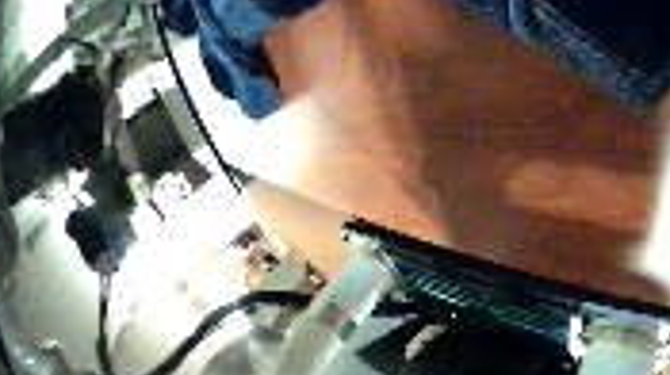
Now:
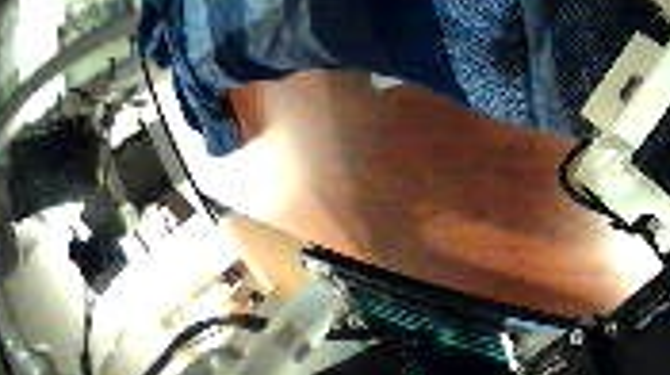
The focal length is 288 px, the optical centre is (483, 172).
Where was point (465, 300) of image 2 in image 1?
[532, 280]
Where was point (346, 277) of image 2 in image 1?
[395, 254]
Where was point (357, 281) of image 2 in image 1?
[410, 257]
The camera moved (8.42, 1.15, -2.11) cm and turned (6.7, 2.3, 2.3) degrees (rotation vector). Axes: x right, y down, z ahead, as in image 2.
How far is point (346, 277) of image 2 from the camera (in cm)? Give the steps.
Same point in image 1: (395, 254)
Lens distortion: too large to triangulate
Depth ≈ 47.0 cm
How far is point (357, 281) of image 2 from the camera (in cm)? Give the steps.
Same point in image 1: (410, 257)
Lens distortion: too large to triangulate
Depth ≈ 45.7 cm
